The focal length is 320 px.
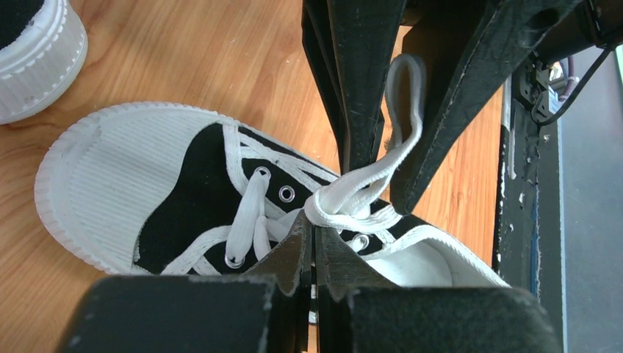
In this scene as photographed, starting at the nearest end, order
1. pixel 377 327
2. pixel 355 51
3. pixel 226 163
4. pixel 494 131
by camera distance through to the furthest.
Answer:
pixel 377 327, pixel 355 51, pixel 226 163, pixel 494 131

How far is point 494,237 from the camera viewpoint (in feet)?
1.059

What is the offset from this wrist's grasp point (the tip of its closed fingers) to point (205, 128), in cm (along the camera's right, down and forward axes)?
(-5.2, -4.2, 0.3)

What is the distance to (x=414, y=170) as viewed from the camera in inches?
4.57

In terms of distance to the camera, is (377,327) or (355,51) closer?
(377,327)

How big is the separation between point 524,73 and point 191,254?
1.490ft

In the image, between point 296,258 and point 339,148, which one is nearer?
point 296,258

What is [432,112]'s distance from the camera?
10.2 cm

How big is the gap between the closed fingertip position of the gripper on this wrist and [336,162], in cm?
9.4

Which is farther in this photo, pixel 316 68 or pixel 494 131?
pixel 494 131

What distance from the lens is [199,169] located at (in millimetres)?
147

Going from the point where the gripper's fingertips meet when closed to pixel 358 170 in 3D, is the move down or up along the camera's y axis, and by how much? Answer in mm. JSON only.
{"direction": "up", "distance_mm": 20}

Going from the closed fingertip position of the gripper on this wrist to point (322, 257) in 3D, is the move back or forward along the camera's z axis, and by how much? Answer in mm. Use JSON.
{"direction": "back", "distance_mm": 60}

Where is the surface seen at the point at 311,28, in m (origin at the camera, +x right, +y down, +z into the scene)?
(-0.002, -0.062, 0.129)

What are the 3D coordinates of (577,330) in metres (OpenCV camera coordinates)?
(0.301, 0.174, 0.363)

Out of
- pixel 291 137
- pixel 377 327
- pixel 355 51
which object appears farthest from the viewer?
pixel 291 137

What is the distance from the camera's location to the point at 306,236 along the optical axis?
4.29 inches

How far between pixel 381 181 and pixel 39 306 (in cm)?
15.8

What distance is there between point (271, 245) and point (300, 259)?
0.061 metres

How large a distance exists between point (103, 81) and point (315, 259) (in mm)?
157

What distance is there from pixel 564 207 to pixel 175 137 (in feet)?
1.532

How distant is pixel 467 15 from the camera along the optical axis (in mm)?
87

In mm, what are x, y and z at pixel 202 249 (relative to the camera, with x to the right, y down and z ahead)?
(-48, 29, 133)

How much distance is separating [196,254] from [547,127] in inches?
18.49

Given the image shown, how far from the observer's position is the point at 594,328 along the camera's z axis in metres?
0.385

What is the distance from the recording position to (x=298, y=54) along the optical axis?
0.237m

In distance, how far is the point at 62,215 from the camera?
12.0 cm
